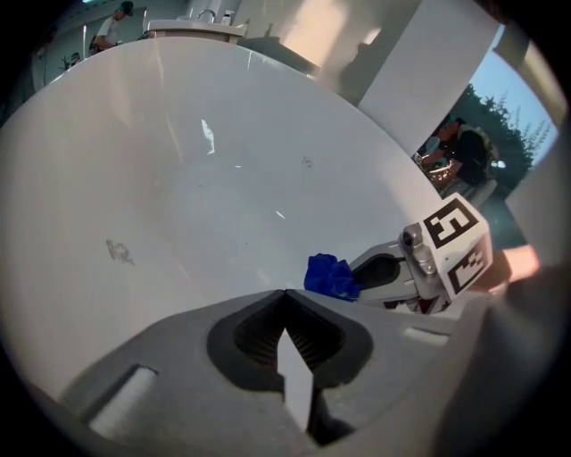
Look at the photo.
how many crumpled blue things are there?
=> just one
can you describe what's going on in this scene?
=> a fisheye view looks out over a big, glossy white surface, with a gripper's jaws in the foreground. a second gripper with black and white marker tags reaches in from the right, its tip at a crumpled blue item. there are people in the background, and some greenery and blue sky at the upper right.
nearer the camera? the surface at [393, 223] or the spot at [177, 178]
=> the surface at [393, 223]
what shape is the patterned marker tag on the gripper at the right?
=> square
